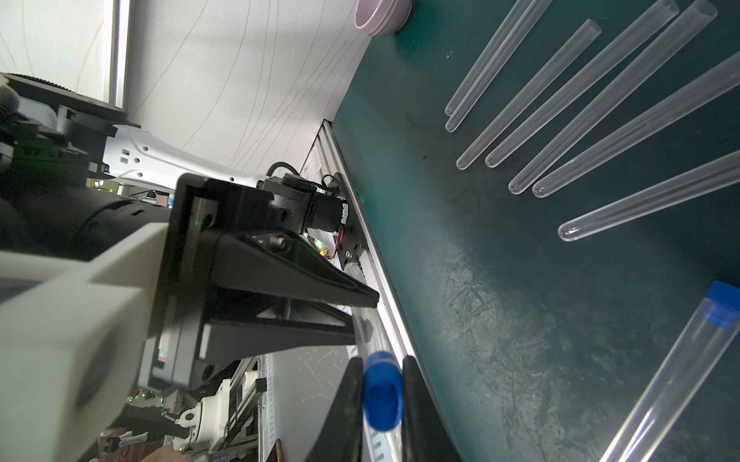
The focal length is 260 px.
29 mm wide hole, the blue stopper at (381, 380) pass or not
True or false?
true
